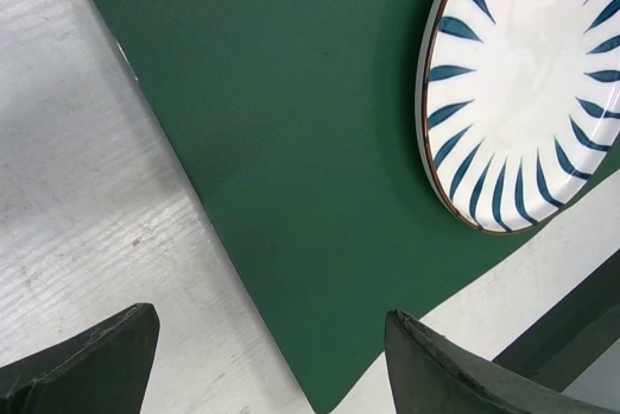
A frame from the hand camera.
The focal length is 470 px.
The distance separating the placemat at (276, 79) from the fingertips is 0.120 metres.
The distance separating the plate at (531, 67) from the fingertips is 0.245 metres.
